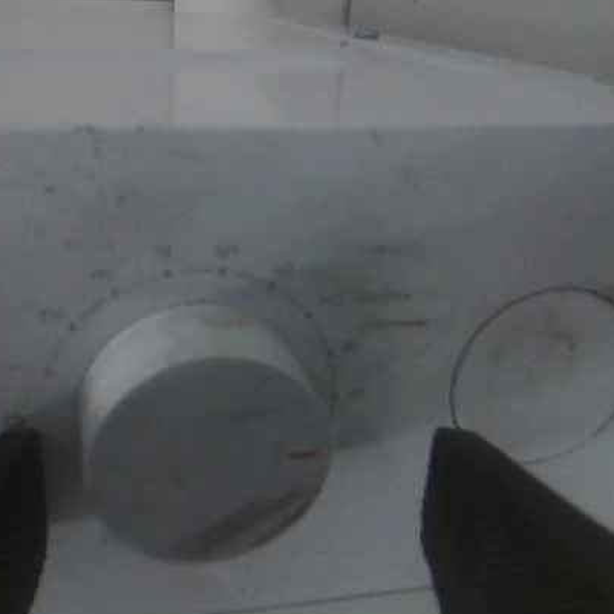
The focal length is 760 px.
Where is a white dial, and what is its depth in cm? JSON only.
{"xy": [204, 429], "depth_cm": 10.9}
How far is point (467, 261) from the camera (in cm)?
12.4
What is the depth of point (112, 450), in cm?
10.8
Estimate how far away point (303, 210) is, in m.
0.116
